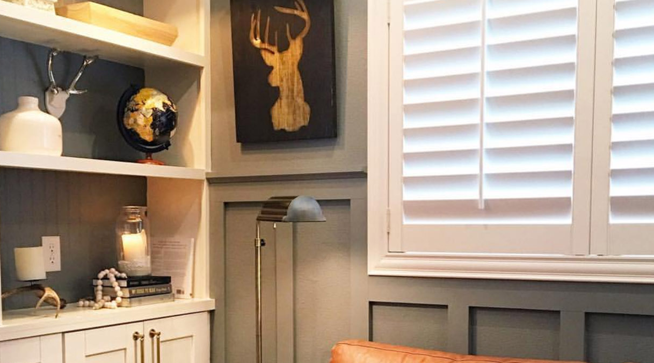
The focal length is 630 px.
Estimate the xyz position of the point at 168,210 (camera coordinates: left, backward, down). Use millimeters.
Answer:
(705, -2792, 130)

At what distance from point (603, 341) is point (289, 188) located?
1262mm

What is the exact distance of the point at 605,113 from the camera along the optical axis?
2023 millimetres

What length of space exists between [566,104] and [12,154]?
5.91 ft

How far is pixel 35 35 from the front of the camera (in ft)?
7.40

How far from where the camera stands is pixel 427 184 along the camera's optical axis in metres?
2.29

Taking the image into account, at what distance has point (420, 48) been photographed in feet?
7.54

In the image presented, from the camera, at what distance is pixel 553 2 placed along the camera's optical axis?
210 centimetres

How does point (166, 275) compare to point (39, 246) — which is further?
point (166, 275)

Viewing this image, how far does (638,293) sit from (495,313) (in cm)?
46

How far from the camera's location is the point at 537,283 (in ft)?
6.93

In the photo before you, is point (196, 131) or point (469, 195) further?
point (196, 131)

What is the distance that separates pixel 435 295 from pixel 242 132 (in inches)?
40.7

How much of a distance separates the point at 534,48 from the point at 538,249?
2.21 ft

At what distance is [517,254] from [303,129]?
942mm

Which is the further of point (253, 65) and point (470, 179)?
point (253, 65)

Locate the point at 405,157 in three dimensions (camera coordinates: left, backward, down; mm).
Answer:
(-288, -2327, -90)

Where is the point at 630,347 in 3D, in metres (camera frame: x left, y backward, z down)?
(-0.96, -2.00, 0.52)

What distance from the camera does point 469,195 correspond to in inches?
87.3

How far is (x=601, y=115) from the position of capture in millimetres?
2028

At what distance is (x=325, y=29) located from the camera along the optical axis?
2458 millimetres
